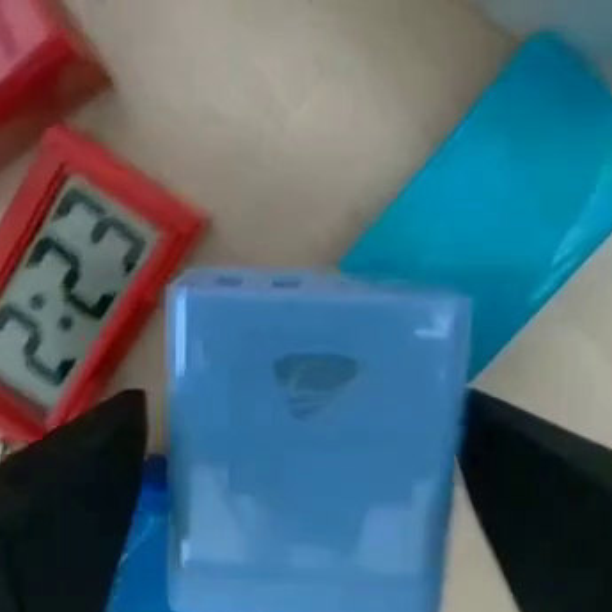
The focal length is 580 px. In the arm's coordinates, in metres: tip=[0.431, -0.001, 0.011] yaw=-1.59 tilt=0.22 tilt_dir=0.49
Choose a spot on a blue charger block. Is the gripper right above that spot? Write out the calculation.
Blue charger block: at (313, 442)
Going straight down, the gripper lands at: (309, 412)
Error right in the image ~ 0.001 m
Error up in the image ~ 0.003 m
Image right, in the arm's axes = (cos(yaw), sin(yaw)) = (cos(-1.59), sin(-1.59)) = (-0.019, -1.000)
Image up, in the arm's axes = (-sin(yaw), cos(yaw)) = (1.000, -0.019)
Move = error right * image right + error up * image up = 0.001 * (-0.019, -1.000) + 0.003 * (1.000, -0.019) = (0.003, -0.001) m
Target = tip + move = (0.431, -0.001) + (0.003, -0.001) = (0.434, -0.002) m
Length of the move = sqrt(0.003**2 + (-0.001)**2) = 0.003 m
Lined up (within 0.02 m)? 0.003 < 0.02, so yes
